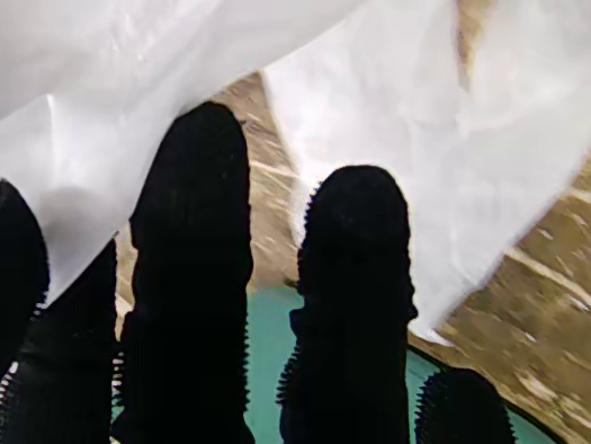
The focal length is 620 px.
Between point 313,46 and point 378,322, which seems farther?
point 313,46

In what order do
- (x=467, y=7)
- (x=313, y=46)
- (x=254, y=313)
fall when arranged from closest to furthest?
(x=467, y=7), (x=313, y=46), (x=254, y=313)

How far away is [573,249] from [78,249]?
172mm

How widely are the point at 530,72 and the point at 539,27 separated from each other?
0.014 metres

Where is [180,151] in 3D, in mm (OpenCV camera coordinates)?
(-22, -13, 118)

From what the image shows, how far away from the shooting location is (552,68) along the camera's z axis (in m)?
0.196

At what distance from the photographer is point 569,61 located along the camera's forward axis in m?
0.192

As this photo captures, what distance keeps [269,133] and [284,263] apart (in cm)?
9.8

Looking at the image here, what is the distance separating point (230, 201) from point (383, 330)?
36mm

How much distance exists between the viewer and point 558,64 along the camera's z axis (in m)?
0.194

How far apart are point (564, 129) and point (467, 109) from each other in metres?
0.030

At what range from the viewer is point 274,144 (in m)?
0.314

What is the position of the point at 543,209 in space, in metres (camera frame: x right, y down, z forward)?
(0.077, -0.003, 0.227)

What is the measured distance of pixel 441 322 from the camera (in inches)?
11.94

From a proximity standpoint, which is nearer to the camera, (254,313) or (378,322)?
(378,322)

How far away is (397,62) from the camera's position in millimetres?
231

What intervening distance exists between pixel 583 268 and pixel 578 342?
3.8cm

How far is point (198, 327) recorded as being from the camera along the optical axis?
112 mm

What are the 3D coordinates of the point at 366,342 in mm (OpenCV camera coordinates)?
(12, 21, 114)

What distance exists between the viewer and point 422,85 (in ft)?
0.757

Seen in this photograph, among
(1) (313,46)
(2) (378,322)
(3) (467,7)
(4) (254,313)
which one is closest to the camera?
(2) (378,322)

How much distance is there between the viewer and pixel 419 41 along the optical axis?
0.724 ft
